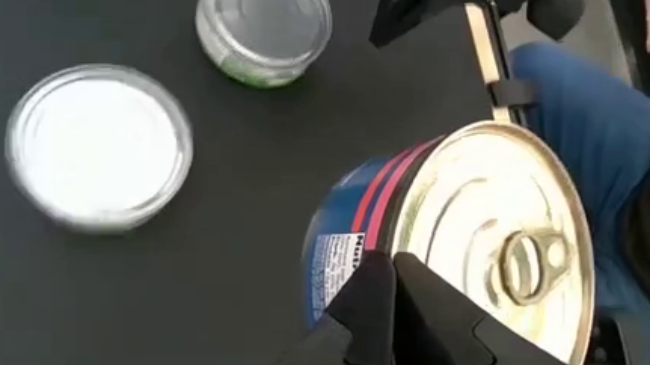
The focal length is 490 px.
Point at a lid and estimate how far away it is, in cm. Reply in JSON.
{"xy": [493, 228], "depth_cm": 13.5}
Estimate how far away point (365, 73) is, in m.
0.38
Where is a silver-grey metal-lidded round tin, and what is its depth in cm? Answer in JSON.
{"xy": [97, 131], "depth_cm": 25.1}
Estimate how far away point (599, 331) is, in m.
0.38
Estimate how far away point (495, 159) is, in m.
0.14
